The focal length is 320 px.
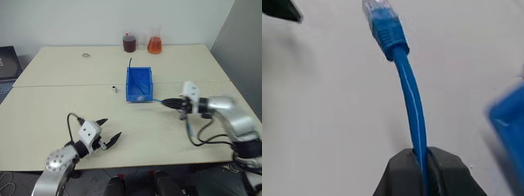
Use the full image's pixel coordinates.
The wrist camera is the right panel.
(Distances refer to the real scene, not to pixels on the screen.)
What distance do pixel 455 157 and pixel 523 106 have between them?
0.122 meters

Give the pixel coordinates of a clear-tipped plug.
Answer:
(380, 16)

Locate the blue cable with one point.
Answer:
(408, 98)

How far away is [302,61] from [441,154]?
0.218 m

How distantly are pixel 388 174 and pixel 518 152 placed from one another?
13.1cm

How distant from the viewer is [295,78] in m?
0.264

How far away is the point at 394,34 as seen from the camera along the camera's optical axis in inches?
4.77

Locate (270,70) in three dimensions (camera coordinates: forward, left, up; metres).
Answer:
(0.267, 0.101, 0.023)

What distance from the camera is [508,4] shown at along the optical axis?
15.46 inches

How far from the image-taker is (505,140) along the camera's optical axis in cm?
19.2

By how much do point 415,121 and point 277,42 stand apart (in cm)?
22.9

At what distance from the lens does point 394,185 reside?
71 millimetres

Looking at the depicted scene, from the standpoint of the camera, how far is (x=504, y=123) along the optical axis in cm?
19.6

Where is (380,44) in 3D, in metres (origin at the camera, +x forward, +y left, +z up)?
(0.124, 0.005, 0.020)

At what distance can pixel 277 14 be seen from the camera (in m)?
0.255

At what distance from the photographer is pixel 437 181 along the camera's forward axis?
7.3cm
